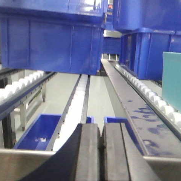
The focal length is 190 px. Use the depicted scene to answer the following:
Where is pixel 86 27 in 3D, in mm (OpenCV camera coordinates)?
(-12, -200, 589)

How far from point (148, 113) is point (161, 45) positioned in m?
0.44

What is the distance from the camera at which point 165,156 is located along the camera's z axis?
0.16 meters

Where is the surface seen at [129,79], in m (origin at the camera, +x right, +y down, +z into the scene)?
(0.125, -0.035, 0.599)

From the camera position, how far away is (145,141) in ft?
0.65

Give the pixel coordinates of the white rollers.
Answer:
(162,107)

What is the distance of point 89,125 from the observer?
103mm

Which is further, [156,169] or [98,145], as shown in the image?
[156,169]

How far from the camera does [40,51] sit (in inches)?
24.33

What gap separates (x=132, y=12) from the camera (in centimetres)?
65.8

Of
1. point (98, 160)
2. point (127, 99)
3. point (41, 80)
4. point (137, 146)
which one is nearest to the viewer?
point (98, 160)

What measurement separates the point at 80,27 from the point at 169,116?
39.7cm

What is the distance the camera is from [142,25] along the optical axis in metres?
0.65

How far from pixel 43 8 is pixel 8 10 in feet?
0.38

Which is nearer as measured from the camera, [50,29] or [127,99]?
[127,99]

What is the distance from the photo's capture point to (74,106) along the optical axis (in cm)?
35.3

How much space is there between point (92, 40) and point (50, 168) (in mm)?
560

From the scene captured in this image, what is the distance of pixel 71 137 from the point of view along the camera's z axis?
0.314 feet
